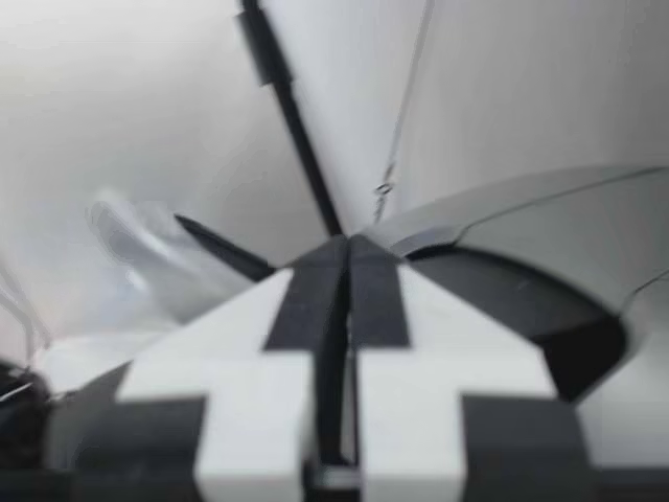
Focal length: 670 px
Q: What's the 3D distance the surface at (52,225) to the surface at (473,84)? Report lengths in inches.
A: ~22.0 inches
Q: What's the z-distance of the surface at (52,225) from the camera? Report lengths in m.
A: ~0.810 metres
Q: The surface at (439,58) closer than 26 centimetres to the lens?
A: Nope
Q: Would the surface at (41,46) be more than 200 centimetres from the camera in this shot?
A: Nope
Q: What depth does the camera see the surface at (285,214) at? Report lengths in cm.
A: ~80.9 centimetres
